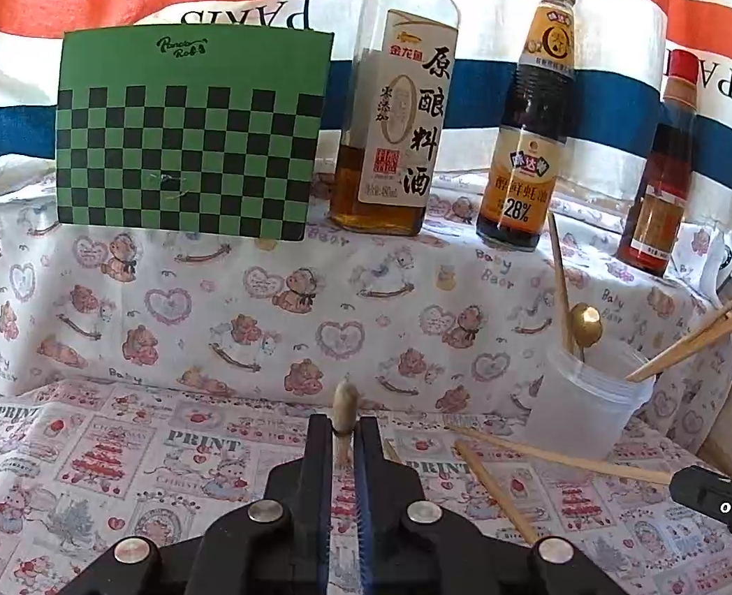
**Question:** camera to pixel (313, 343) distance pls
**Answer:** 12.7 inches

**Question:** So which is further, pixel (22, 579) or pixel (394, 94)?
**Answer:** pixel (394, 94)

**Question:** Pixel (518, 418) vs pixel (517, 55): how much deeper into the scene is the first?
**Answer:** 2.4 inches

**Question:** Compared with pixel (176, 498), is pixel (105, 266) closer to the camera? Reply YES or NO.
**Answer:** NO

